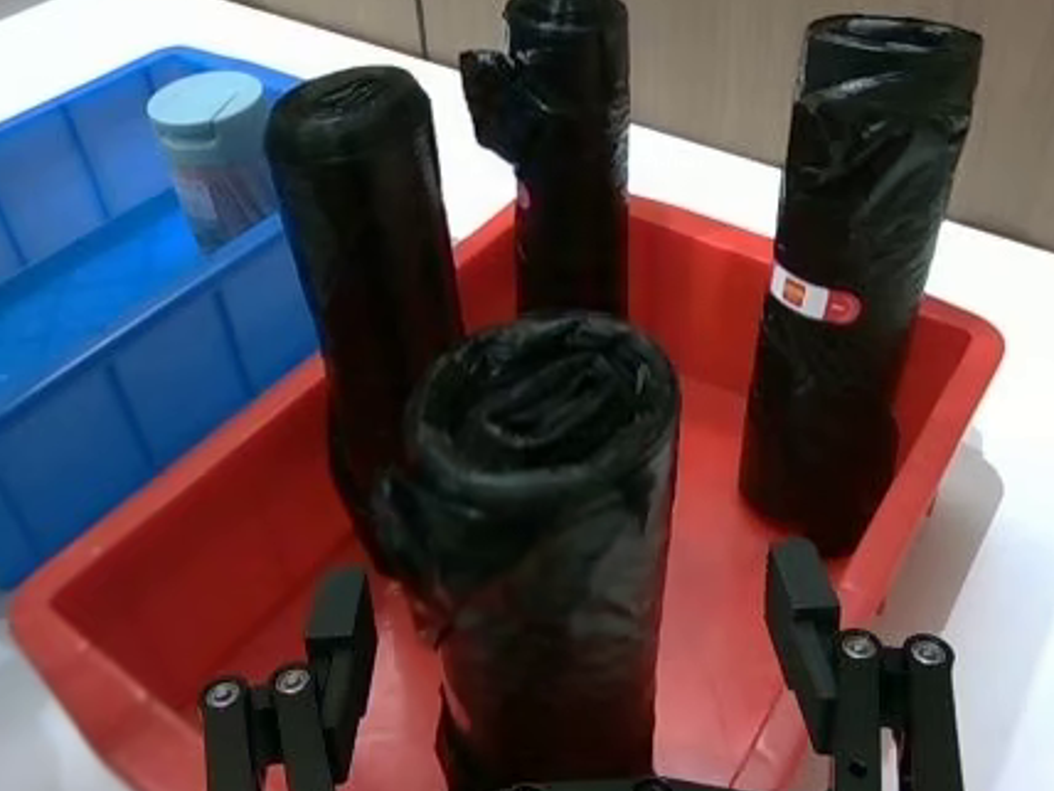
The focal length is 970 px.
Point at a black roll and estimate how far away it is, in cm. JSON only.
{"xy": [882, 109], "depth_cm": 24.2}
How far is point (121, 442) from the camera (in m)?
0.333
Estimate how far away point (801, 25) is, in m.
0.460
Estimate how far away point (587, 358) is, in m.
0.162
